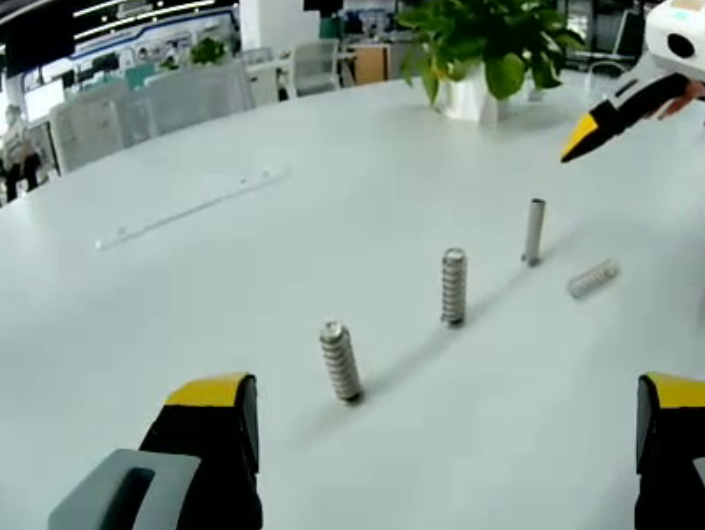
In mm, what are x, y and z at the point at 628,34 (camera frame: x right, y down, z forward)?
(1256, -1084, 1141)

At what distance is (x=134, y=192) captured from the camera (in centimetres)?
54.9

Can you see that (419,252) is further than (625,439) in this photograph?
Yes

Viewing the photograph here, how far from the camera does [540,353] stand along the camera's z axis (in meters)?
0.212

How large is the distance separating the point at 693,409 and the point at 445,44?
0.675m

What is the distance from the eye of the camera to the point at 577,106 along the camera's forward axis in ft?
2.508

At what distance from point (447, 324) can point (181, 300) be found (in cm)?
22.5

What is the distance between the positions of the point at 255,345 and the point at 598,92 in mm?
1273

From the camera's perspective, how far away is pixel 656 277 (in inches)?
9.40

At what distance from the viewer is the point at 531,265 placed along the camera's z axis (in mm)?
286

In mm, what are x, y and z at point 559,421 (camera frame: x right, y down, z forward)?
(107, 91, 169)

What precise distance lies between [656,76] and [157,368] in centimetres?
44.4

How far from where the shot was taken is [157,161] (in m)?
0.695

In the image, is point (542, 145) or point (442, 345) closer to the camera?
point (442, 345)

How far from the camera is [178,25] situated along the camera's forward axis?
471.0 cm

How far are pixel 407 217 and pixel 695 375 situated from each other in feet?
0.989

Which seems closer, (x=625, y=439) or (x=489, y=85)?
(x=625, y=439)

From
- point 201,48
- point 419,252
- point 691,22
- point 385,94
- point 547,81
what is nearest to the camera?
point 691,22

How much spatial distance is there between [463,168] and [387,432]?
15.20 inches

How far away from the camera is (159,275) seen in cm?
34.4

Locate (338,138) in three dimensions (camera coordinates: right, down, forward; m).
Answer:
(-0.031, -0.225, 0.645)

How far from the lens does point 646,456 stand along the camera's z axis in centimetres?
6.4

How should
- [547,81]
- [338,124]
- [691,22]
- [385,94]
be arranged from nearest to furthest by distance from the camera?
1. [691,22]
2. [547,81]
3. [338,124]
4. [385,94]
